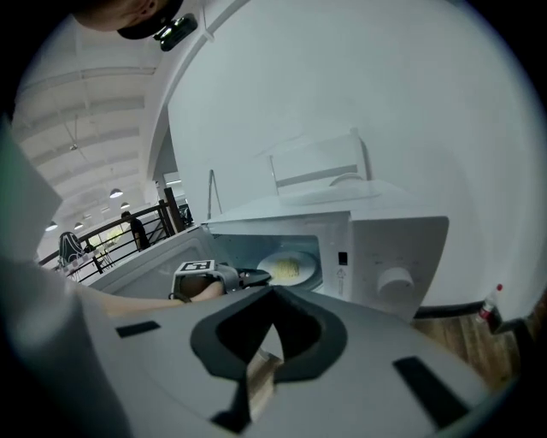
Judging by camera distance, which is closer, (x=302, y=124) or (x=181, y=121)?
(x=302, y=124)

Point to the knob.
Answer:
(395,280)

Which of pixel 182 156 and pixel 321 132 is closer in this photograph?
pixel 321 132

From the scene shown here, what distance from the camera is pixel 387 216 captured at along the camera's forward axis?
0.298ft

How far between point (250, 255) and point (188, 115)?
4.018ft

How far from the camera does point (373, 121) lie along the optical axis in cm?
27.7

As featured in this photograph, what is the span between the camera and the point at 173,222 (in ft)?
6.620

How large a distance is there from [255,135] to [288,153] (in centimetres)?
22.7

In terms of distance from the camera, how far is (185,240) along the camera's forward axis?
26.7cm

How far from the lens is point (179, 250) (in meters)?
0.256

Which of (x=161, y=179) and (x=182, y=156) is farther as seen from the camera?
(x=161, y=179)

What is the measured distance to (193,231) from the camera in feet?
0.937

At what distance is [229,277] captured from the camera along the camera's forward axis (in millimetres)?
199

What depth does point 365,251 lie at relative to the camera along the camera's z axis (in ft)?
0.359

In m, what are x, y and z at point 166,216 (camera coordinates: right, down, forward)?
(-1.995, -0.119, 1.980)

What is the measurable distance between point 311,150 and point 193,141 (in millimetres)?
969

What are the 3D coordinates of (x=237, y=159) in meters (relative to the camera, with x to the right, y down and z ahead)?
(-0.200, -0.340, 0.643)

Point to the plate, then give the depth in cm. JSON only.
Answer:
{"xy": [308, 261], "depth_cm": 37.5}

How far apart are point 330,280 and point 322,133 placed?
1.491 feet
